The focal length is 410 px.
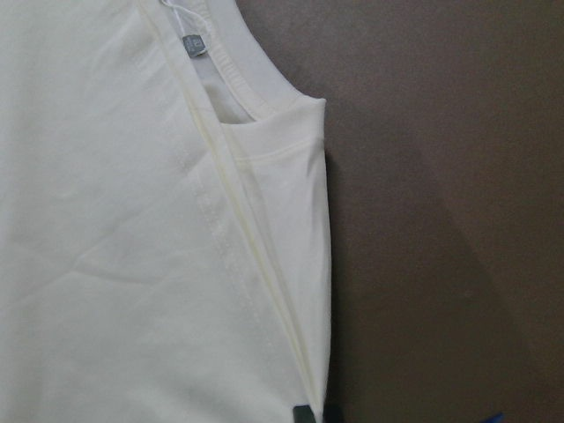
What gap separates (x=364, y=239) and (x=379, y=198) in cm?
2.4

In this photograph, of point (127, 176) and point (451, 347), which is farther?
point (127, 176)

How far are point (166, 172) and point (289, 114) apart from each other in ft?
0.263

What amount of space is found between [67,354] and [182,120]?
0.497ft

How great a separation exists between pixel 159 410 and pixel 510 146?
234 mm

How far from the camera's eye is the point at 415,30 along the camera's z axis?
0.764ft

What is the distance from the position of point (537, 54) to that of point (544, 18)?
0.072ft

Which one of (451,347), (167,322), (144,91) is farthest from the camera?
(144,91)

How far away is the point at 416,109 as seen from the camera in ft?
0.740

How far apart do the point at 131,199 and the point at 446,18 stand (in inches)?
8.27

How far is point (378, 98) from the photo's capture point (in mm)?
230

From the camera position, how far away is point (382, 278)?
21.4 cm

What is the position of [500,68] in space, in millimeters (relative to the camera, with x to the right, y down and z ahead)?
(118, -77, 222)

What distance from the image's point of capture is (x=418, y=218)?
21.6cm

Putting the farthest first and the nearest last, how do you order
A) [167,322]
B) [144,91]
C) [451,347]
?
[144,91] > [167,322] > [451,347]

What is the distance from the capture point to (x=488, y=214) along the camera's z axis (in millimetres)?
211

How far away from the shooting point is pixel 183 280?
22.9 cm

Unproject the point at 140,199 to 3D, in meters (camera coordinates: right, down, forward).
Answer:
(-0.085, -0.006, 0.242)

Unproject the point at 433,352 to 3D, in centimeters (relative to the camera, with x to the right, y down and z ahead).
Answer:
(7.5, 7.2, 20.4)

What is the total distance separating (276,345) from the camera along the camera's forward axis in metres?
0.198

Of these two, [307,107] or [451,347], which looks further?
[307,107]

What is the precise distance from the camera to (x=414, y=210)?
21.7cm

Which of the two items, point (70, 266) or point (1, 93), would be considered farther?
point (1, 93)
